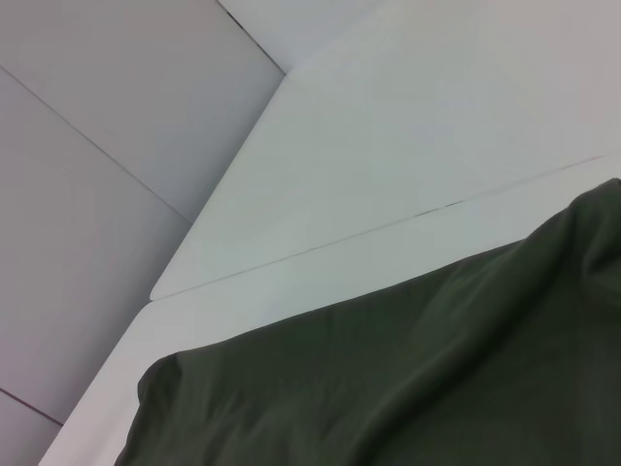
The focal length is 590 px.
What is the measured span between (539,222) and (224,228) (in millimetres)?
568

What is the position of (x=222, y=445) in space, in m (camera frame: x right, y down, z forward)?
(-0.076, 0.172, 0.482)

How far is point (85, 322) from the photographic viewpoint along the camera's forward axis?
3.016 ft

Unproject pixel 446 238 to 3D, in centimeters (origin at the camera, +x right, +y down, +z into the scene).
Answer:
(10.0, 0.3, 44.9)

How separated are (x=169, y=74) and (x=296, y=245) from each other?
1.906 ft

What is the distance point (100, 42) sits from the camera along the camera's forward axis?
3.300 ft

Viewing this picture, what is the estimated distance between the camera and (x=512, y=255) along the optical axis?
0.332m

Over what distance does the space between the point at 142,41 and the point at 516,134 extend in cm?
79.1

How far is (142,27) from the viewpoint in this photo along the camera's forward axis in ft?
3.463

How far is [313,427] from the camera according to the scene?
41.5 centimetres

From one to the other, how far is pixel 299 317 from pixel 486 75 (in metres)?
0.298

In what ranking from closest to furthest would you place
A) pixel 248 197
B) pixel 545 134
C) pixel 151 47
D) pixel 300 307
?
pixel 545 134
pixel 300 307
pixel 248 197
pixel 151 47

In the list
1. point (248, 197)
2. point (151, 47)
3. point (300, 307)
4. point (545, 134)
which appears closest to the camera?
point (545, 134)

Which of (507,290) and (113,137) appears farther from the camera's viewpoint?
(113,137)

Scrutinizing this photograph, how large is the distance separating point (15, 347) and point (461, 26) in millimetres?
746

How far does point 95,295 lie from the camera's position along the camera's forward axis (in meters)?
0.936

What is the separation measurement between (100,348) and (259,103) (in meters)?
0.565

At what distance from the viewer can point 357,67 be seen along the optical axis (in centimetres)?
91.3

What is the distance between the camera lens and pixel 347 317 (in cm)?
47.1

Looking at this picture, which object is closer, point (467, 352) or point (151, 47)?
point (467, 352)

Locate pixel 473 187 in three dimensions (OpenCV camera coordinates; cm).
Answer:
(12.4, -3.7, 46.8)

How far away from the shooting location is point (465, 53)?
0.650m

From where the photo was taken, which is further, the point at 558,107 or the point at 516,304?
the point at 558,107
